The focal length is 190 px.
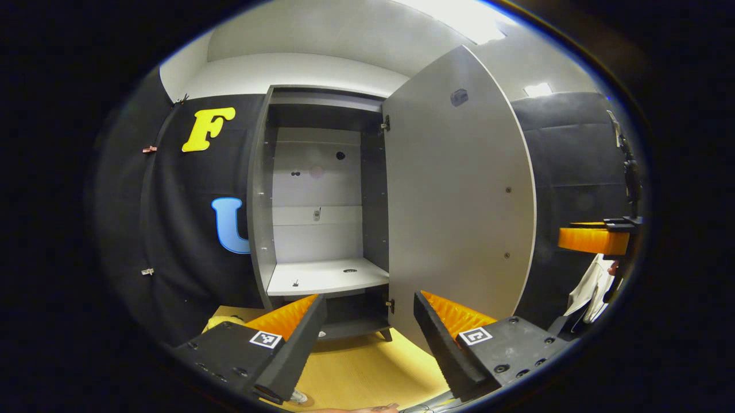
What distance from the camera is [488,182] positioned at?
22.9 cm

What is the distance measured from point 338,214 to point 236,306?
81.0 cm

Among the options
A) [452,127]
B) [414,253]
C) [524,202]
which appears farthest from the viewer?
[414,253]

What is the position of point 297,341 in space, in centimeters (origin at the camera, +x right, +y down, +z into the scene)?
(-3.8, 8.4, 7.1)

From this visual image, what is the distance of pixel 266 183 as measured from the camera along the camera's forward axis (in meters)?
0.509

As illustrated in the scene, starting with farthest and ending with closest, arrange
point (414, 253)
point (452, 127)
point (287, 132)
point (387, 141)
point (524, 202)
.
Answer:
point (287, 132) → point (387, 141) → point (414, 253) → point (452, 127) → point (524, 202)

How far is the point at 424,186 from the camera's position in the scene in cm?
37.3

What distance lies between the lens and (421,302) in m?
0.120

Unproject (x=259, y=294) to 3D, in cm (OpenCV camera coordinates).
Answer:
(-54.8, 50.3, 73.0)

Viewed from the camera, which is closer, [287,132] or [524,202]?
[524,202]

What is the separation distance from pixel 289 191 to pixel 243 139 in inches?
18.89

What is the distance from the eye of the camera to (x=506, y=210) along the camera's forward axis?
0.203 m

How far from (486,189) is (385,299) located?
479 mm

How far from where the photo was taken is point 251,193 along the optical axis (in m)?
0.358

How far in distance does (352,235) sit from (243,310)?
0.759 m

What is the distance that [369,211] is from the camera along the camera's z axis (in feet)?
2.192

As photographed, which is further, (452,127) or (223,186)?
(223,186)

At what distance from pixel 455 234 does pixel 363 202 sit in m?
0.479

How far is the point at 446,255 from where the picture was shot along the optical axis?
314 millimetres

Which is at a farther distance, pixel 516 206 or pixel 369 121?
pixel 369 121

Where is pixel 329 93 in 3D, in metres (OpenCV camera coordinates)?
(-0.110, -0.398, 0.449)

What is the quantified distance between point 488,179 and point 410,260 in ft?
0.919

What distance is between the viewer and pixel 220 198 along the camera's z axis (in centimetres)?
68.1
